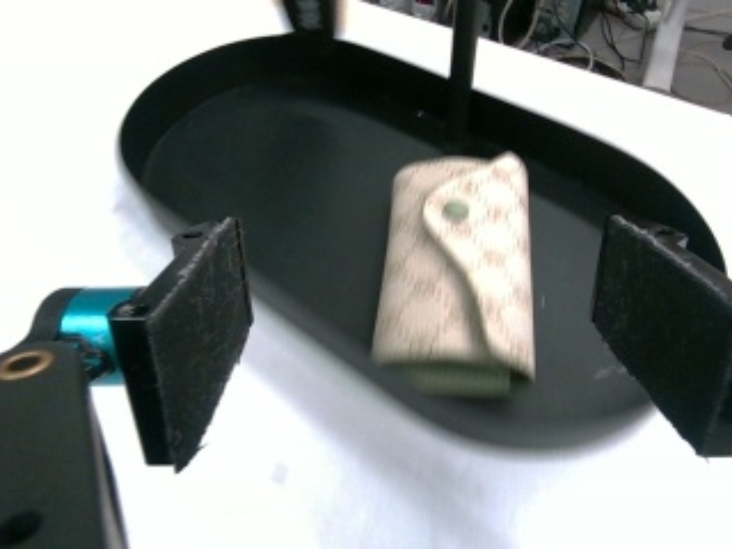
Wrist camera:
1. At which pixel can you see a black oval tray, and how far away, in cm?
[275, 147], 28.6 cm
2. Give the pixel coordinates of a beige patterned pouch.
[463, 275]
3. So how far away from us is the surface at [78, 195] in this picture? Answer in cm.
27.0 cm.
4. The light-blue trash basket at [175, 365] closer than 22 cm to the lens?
Not in view.
